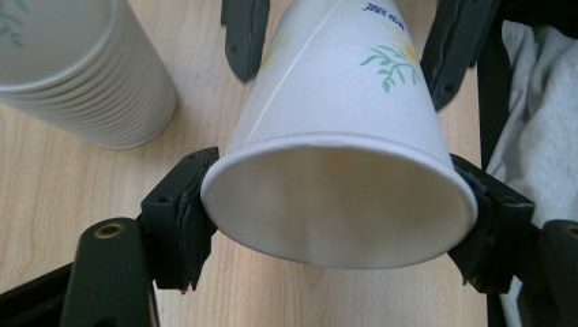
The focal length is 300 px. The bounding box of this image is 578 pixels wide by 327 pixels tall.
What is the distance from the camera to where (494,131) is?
0.850 feet

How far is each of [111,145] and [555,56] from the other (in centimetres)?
36.1

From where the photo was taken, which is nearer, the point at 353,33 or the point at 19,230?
the point at 353,33

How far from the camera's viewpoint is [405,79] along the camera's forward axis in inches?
2.63

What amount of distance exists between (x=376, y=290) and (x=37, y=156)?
0.243 metres

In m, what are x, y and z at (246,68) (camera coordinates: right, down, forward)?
(-0.015, -0.034, 0.104)

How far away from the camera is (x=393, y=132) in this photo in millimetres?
55

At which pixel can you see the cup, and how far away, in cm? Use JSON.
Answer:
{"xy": [337, 136], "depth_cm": 5.2}

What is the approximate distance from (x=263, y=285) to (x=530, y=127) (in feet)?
0.740

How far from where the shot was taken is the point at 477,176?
0.239 feet

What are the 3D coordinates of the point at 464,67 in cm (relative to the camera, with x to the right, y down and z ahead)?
(5.7, -3.1, 9.5)

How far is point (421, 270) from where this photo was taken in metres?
0.207

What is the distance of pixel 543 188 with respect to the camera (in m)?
0.201

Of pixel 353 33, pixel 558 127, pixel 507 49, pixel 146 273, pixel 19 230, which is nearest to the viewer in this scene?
pixel 146 273

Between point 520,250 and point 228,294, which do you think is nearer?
point 520,250

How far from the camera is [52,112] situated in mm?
129

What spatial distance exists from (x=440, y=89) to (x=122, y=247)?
0.101 metres

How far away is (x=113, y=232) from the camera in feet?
0.197
